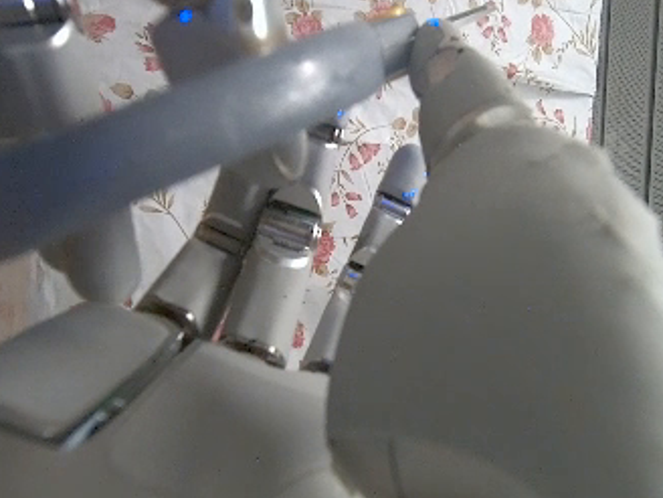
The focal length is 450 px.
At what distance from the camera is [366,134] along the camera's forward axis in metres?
0.703

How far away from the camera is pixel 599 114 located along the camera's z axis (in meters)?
1.563

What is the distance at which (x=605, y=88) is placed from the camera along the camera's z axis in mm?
1572

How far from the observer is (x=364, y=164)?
0.702m

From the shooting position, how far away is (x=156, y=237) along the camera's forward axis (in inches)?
25.10

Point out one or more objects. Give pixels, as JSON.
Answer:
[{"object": "cling film", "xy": [176, 128]}]

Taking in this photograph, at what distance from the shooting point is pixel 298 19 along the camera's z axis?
65.7 centimetres

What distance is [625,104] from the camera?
149.1cm

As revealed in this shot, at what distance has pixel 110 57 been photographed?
2.007ft
